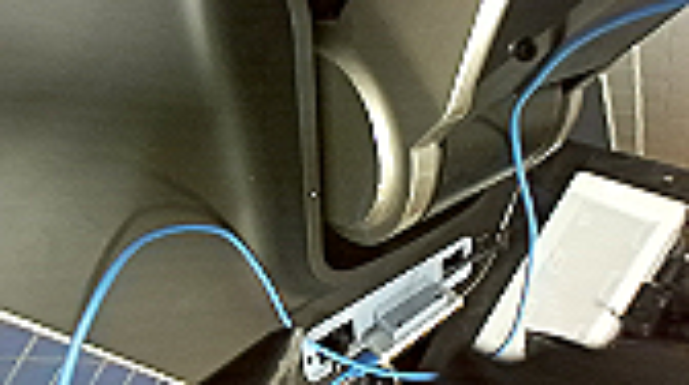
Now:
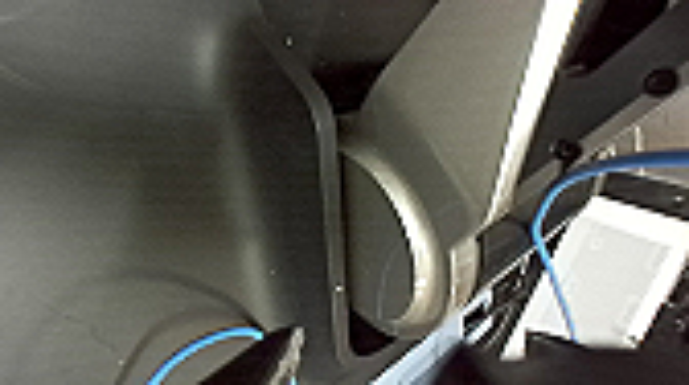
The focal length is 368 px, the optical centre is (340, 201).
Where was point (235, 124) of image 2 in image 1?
[219, 22]
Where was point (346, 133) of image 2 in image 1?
[324, 33]
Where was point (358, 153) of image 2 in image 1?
[337, 55]
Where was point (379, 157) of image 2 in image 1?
[355, 59]
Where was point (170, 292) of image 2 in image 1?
[152, 181]
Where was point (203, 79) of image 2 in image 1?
out of view
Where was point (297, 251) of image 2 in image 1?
[275, 155]
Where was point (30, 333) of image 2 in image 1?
[20, 196]
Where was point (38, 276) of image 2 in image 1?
[28, 142]
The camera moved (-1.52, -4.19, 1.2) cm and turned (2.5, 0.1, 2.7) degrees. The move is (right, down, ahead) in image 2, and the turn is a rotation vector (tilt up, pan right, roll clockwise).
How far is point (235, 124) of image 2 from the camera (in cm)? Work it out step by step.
Match in image 1: (219, 22)
Lens distortion: small
Without the rotation = (219, 22) rotated by (-2.5, -0.1, -2.7) degrees = (213, 47)
Parallax in y = 47 - 124 = -77 px
Pixels from centre = 47 - 201 = -154 px
Depth = (focal length · move down - pixels from centre · move ahead) / parallax = (368 · (-4.19) - (-154) · 1.2) / (-77) = (-1541.92 - (-184.8)) / (-77) = -1357.12 / (-77) = 17.6 cm
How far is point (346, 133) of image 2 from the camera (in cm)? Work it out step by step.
Match in image 1: (324, 33)
Lens distortion: small
Without the rotation = (324, 33) rotated by (-2.5, -0.1, -2.7) degrees = (316, 53)
Parallax in y = 53 - 133 = -80 px
Pixels from centre = 53 - 201 = -148 px
Depth = (focal length · move down - pixels from centre · move ahead) / parallax = (368 · (-4.19) - (-148) · 1.2) / (-80) = (-1541.92 - (-177.6)) / (-80) = -1364.32 / (-80) = 17.1 cm
